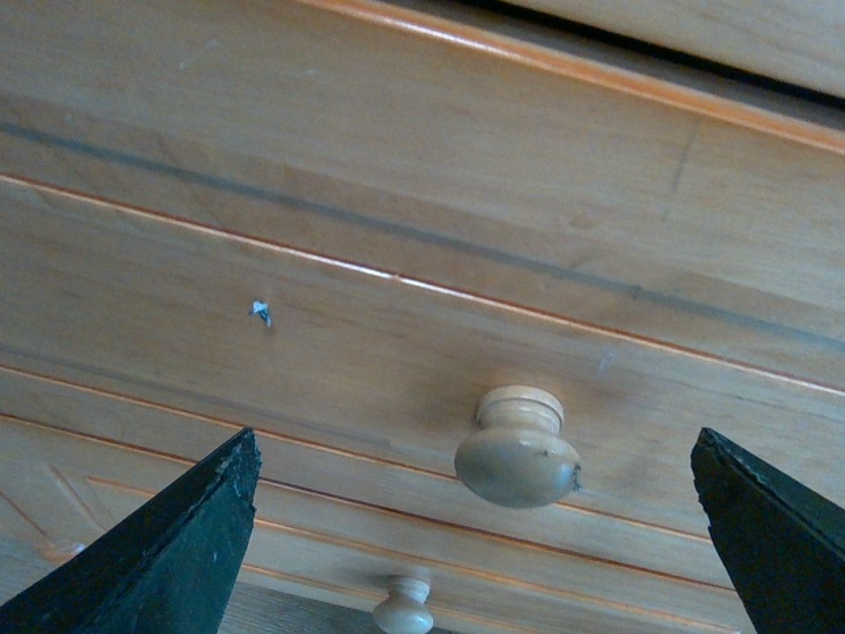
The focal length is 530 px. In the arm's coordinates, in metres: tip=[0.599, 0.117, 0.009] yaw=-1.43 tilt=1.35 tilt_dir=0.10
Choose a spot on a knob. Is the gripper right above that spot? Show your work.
Knob: pixel (518, 462)
Where the gripper would land: (460, 451)
Gap right in the picture ≈ 0.011 m
Gap up in the picture ≈ -0.003 m
Picture right, in the arm's axes = (cos(yaw), sin(yaw)) = (cos(-1.43), sin(-1.43)) = (0.140, -0.990)
Picture up, in the arm's axes = (-sin(yaw), cos(yaw)) = (0.990, 0.140)
Move = gap right × picture right + gap up × picture up = 0.011 × (0.140, -0.990) + (-0.003) × (0.990, 0.140) = (-0.001, -0.011) m
Goal = tip + move = (0.599, 0.117) + (-0.001, -0.011) = (0.598, 0.106) m
Distance to move = √((-0.001)² + (-0.011)²) = 0.011 m
Lined up (within 0.02 m)? 0.011 < 0.02, so yes
